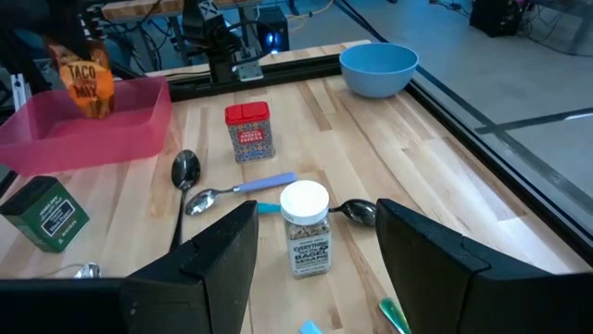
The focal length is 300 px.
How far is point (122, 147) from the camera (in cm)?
48.7
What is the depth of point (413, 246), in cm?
8.5
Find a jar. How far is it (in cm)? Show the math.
Pixel: (306, 196)
Opposite edges: (285, 229), (329, 227)
Size in the image = √((329 − 285)² + (229 − 227)²) = 44 px
Physical size ≈ 4.1 cm
Depth = focal length × physical size / size in the image = 300 × 4.1 / 44 = 28.0 cm
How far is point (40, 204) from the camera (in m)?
0.350
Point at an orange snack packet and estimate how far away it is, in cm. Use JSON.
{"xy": [85, 74], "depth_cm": 44.9}
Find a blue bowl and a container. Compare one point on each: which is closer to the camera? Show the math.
Blue bowl: pixel (380, 64), depth ≈ 64.1 cm
Container: pixel (246, 116), depth ≈ 44.1 cm
Compare the depths: 44.1 < 64.1
Closer: container
